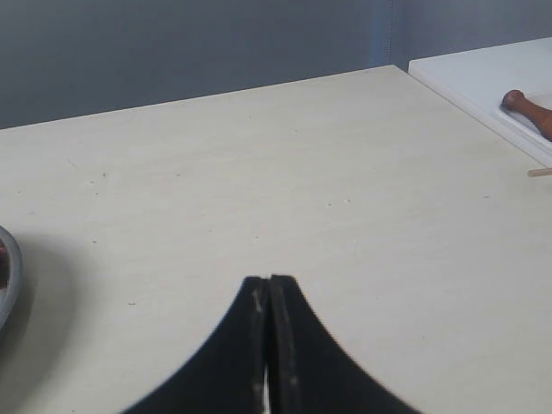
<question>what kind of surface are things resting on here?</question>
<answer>they're on a pale, smooth tabletop with a few small marks.</answer>
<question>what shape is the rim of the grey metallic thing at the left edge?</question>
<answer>round and curved</answer>
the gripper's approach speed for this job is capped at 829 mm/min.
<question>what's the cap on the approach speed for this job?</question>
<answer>the approach speed is capped at 829 mm/min.</answer>
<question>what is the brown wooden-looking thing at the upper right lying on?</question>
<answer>a white board or tray</answer>
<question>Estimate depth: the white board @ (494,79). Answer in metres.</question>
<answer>0.609</answer>
